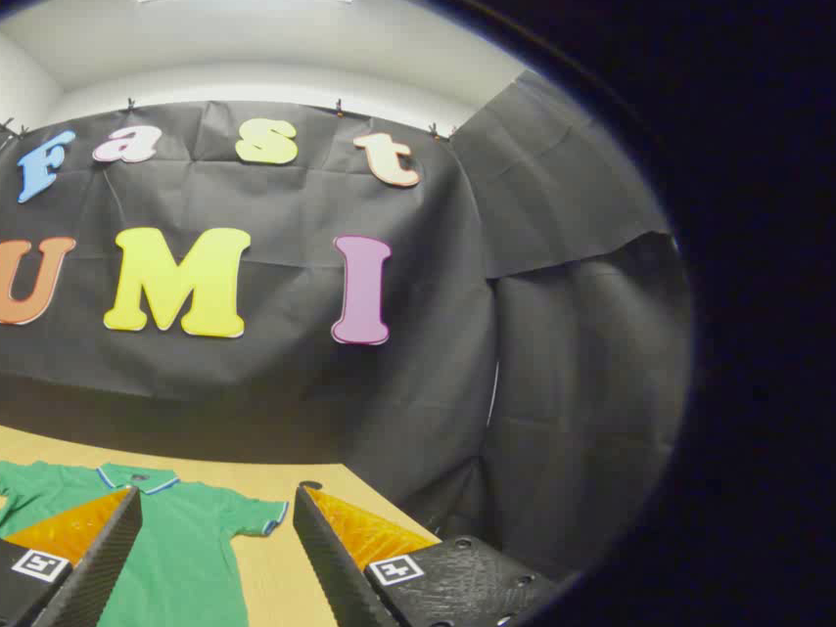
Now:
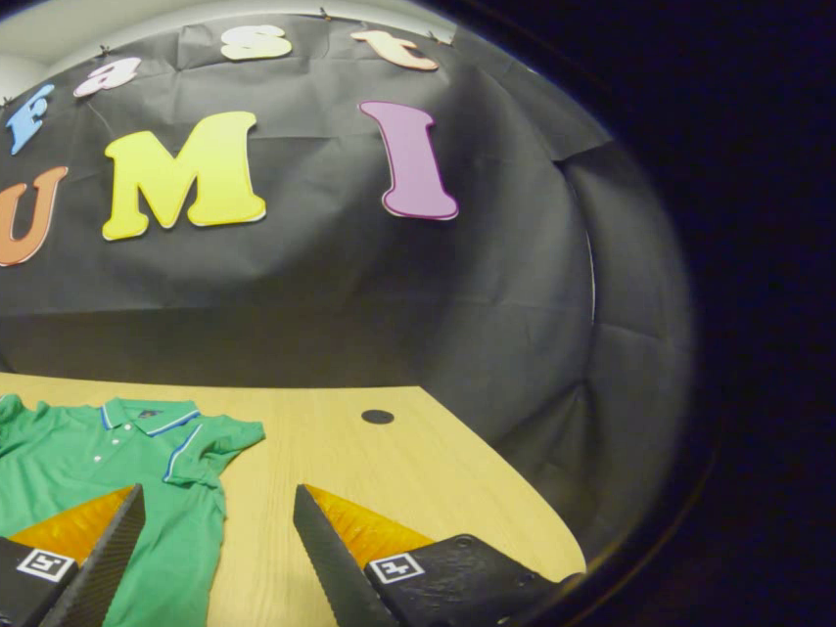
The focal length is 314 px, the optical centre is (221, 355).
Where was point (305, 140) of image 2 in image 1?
[285, 268]
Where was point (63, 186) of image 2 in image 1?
[69, 259]
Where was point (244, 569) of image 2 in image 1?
[243, 577]
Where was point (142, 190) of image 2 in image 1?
[145, 289]
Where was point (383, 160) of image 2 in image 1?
[340, 294]
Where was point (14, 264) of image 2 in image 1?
[9, 323]
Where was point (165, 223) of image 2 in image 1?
[161, 325]
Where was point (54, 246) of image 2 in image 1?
[54, 318]
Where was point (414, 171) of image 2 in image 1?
[361, 304]
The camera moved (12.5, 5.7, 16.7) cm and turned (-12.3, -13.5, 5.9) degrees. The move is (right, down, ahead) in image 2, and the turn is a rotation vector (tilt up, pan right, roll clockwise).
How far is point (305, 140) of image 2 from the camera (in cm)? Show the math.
Same point in image 1: (285, 268)
Lens distortion: too large to triangulate
Depth ≈ 45.6 cm
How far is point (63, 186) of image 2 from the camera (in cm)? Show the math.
Same point in image 1: (69, 259)
Lens distortion: too large to triangulate
Depth ≈ 62.1 cm
